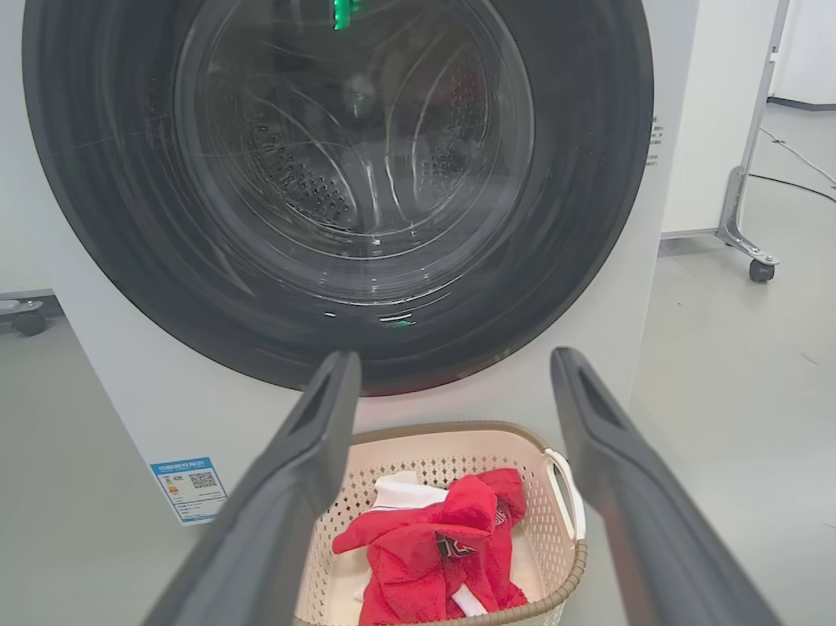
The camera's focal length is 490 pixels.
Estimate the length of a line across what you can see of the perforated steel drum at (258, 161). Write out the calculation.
True size ~ 46.0 cm
Opposite edges: (41, 161), (645, 161)
Apparent size = 645 - 41 = 604 px
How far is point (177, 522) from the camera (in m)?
0.615
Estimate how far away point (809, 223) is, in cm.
140.2
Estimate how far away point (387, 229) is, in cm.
48.7
